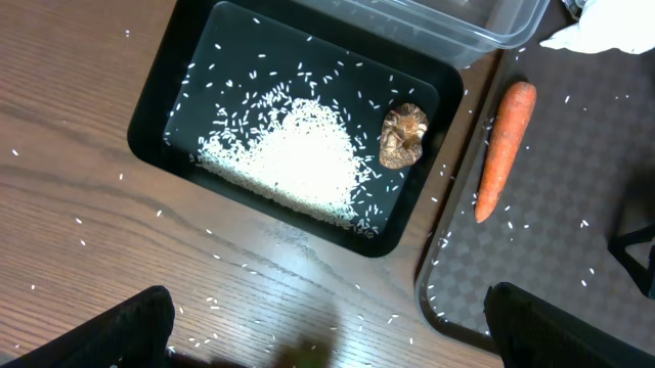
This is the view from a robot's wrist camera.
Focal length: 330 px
The distance from the gripper fingertips to the orange carrot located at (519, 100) is what?
29 cm

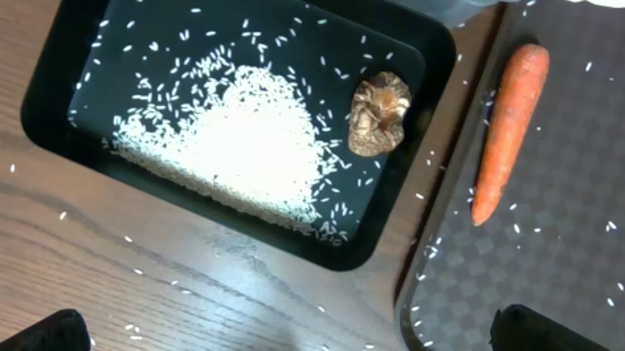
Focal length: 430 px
The distance from the gripper fingertips to the orange carrot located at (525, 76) is what?
29 cm

